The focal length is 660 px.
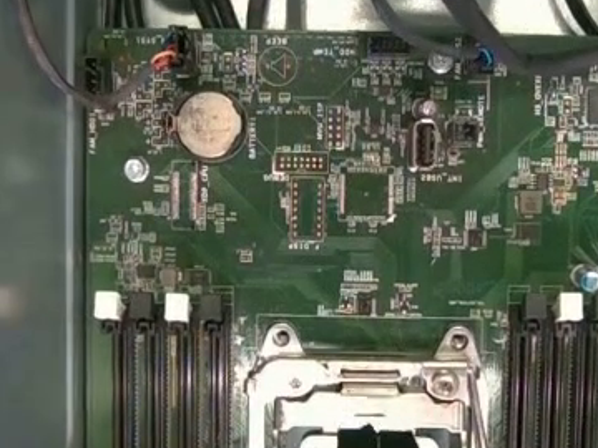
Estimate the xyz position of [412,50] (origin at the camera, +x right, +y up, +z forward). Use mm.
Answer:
(36, 54, 203)

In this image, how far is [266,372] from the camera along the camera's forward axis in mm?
209

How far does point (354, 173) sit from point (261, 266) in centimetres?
4.2

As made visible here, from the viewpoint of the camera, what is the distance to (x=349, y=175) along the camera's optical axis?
0.679ft

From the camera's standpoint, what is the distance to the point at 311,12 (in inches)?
8.58

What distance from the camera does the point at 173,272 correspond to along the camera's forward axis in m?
0.211

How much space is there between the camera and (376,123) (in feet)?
0.674

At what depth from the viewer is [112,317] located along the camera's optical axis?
0.198 m

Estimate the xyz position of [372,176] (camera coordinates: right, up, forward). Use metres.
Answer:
(0.023, 0.015, 0.207)

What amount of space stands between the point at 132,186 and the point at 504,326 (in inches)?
4.98

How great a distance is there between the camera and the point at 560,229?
204 mm

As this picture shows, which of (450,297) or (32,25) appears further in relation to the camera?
(450,297)

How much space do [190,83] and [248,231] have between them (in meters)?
0.050

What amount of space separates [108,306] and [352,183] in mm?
82

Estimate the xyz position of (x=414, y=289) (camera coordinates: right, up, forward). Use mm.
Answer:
(37, -21, 208)

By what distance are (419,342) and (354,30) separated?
10.4cm

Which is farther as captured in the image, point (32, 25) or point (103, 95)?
point (103, 95)

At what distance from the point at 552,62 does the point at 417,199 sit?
0.058 m

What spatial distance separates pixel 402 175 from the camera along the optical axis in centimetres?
20.6

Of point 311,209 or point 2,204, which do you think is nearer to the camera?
point 2,204

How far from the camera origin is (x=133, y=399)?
0.213 meters
